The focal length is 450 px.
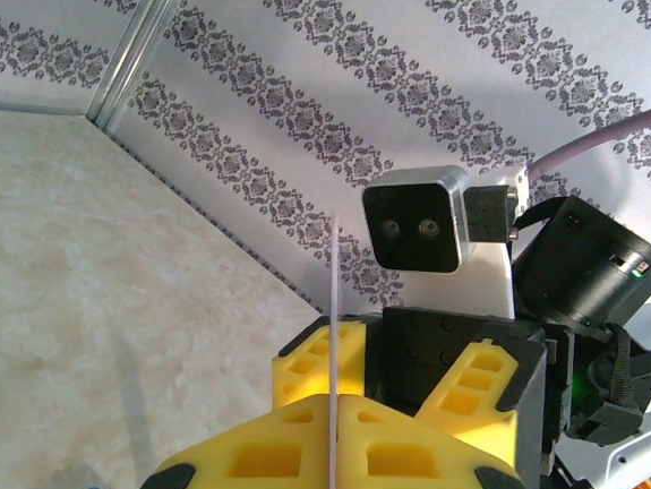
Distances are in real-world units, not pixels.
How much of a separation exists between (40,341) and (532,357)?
14.17 inches

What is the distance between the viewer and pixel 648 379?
267 mm

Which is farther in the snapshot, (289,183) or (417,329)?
(289,183)

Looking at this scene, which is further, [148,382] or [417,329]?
[148,382]

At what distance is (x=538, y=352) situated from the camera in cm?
14.9

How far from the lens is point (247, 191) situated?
2.491 ft

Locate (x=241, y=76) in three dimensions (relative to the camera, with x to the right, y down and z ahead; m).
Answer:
(-0.135, -0.270, 0.723)

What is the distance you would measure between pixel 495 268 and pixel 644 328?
0.19m

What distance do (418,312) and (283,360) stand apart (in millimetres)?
63

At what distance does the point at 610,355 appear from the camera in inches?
9.85

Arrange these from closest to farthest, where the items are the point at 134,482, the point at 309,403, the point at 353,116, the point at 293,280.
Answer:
the point at 309,403
the point at 134,482
the point at 353,116
the point at 293,280

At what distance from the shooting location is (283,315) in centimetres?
61.3

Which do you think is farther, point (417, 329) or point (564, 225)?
point (564, 225)

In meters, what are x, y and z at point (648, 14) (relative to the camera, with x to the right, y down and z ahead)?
(0.416, -0.297, 0.572)

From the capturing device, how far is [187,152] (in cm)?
77.3

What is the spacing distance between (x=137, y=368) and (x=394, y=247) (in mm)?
292

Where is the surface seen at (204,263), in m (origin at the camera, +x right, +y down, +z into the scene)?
(-0.161, 0.025, 0.593)

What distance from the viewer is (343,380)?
176 millimetres

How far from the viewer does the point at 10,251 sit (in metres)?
0.40

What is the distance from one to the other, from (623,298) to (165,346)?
14.78 inches

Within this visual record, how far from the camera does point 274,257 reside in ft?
2.53

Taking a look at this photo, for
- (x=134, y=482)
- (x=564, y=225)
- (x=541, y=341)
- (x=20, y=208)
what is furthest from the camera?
(x=20, y=208)

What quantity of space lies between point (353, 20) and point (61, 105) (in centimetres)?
47.2
